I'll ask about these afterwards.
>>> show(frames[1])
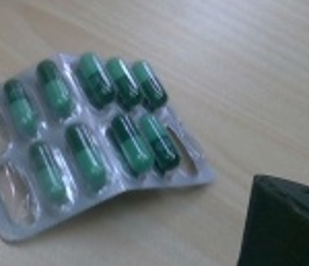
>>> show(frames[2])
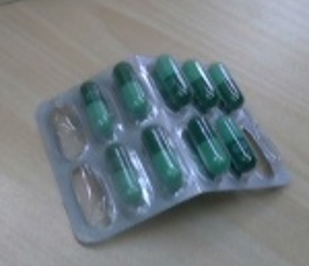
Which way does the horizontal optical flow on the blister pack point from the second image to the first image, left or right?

Left

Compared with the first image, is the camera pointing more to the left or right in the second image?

Left

